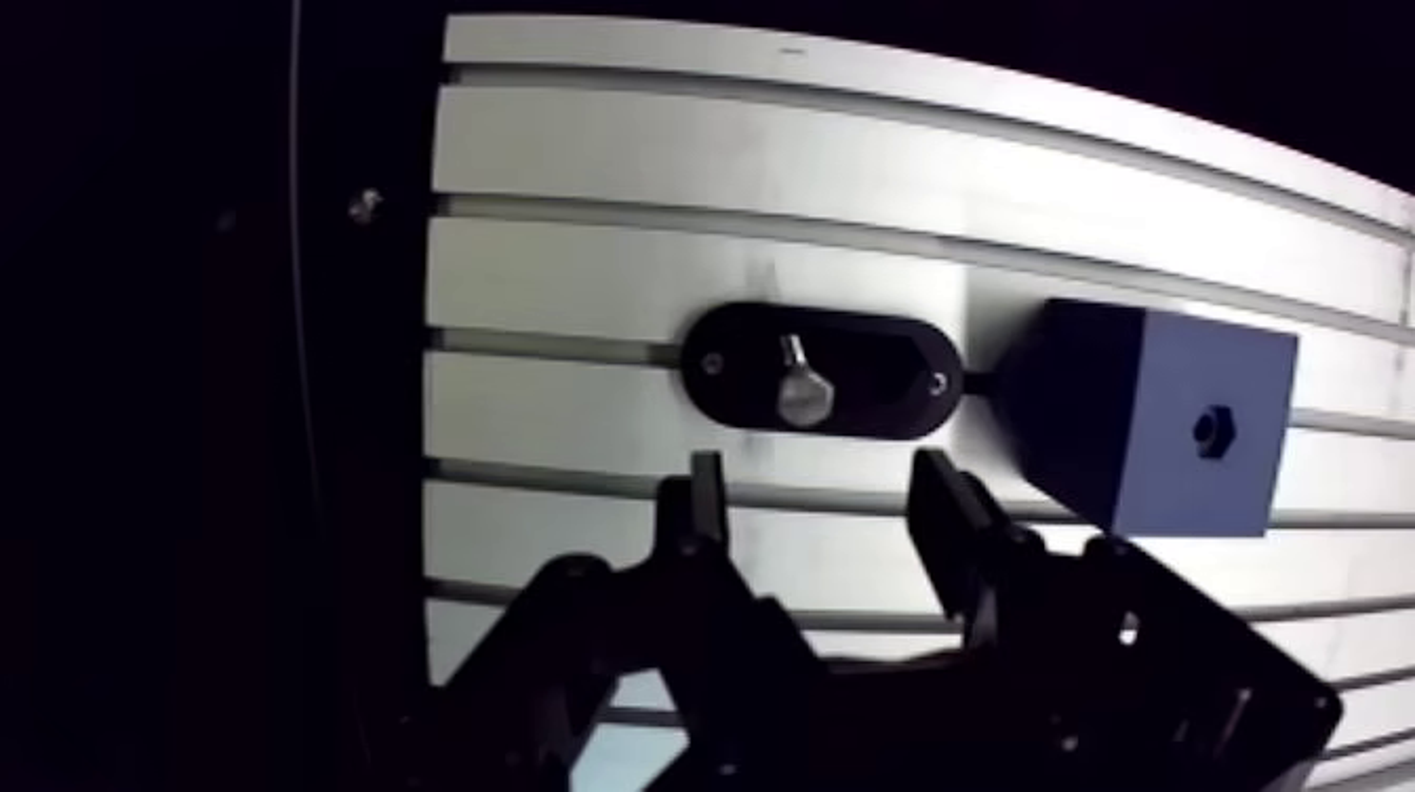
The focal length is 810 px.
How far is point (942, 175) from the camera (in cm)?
28.2
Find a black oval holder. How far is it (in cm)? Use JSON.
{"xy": [887, 359], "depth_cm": 28.2}
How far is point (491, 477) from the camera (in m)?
0.306
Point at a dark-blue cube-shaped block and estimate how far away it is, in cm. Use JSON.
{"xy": [1142, 394], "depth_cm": 22.5}
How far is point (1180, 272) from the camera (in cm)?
28.8
